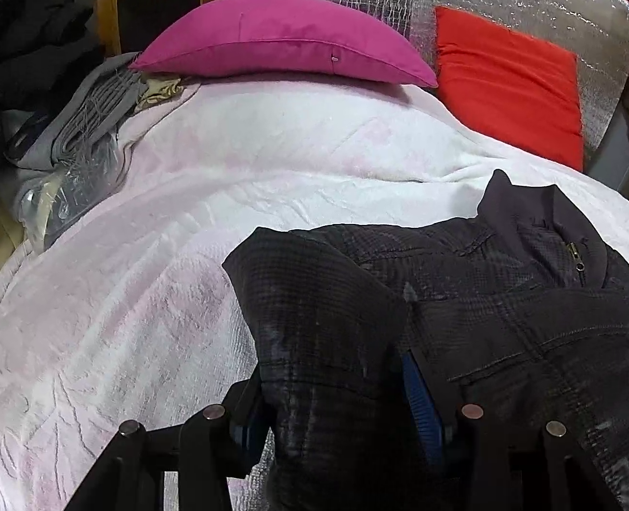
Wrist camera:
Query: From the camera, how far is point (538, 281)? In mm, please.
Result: about 179 mm
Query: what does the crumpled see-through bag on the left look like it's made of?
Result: It looks like thin clear plastic.
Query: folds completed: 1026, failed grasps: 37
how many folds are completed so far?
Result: 1026 folds have been completed.
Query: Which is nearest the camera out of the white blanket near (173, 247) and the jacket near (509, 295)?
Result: the jacket
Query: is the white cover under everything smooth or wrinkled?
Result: wrinkled
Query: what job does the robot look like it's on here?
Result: handling or folding a dark jacket
